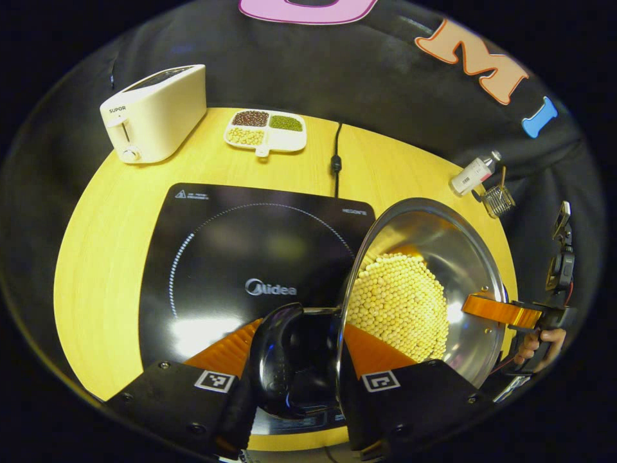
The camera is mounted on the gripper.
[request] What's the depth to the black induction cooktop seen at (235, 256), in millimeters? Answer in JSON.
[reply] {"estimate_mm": 195}
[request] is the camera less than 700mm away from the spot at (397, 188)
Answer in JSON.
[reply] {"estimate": true}
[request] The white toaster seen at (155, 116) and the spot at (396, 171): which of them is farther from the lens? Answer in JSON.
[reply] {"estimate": "spot at (396, 171)"}
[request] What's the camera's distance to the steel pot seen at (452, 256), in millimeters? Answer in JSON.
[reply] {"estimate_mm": 215}
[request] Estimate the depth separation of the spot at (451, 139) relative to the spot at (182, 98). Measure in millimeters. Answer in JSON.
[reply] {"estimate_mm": 220}
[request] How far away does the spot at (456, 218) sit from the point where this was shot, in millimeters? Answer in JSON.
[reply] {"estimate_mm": 192}
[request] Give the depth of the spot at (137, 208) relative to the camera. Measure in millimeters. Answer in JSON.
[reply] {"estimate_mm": 226}
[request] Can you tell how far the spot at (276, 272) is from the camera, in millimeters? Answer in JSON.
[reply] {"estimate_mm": 197}
